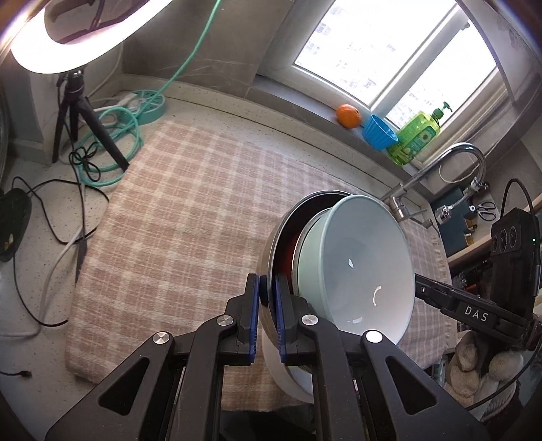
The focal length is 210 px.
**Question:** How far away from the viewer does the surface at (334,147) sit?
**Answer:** Estimated at 53.5 centimeters.

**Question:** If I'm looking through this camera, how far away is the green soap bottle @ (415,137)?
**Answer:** Maybe 47.9 centimeters.

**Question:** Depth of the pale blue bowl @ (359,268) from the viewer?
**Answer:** Estimated at 14.0 centimeters.

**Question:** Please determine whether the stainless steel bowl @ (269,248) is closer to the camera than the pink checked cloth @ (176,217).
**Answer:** Yes

